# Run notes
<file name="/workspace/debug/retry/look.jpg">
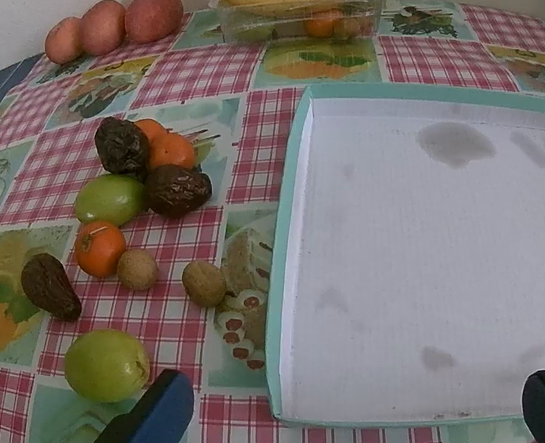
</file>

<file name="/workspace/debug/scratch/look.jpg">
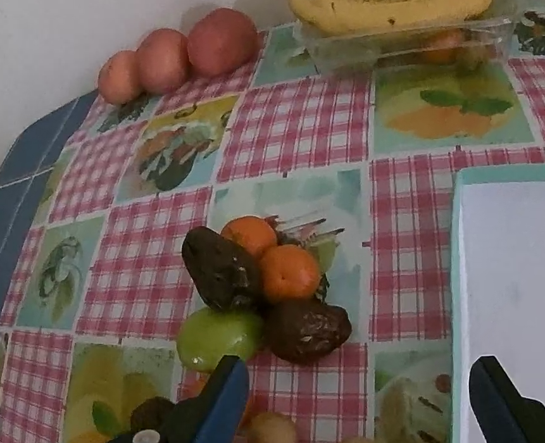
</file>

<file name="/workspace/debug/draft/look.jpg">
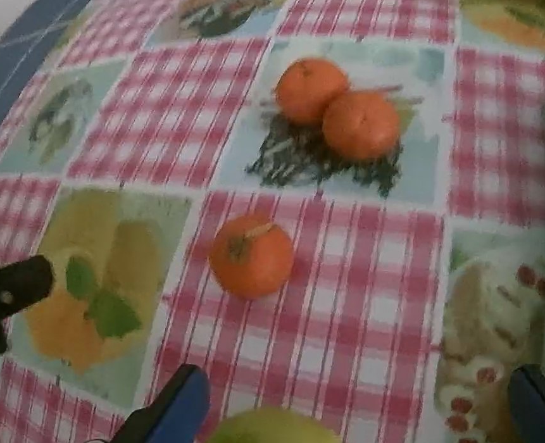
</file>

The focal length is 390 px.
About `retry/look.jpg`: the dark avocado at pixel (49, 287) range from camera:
0.217 m
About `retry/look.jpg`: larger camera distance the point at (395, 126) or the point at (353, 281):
the point at (395, 126)
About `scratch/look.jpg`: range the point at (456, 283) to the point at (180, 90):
0.380 m
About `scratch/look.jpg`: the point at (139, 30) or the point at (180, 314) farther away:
the point at (139, 30)
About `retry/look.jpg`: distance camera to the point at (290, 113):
0.306 m
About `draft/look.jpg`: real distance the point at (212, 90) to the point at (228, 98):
0.017 m
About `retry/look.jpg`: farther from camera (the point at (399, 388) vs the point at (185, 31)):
the point at (185, 31)
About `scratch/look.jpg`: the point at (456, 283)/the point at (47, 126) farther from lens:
the point at (47, 126)
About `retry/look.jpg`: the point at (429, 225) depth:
0.221 m
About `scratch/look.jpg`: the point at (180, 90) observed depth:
0.434 m
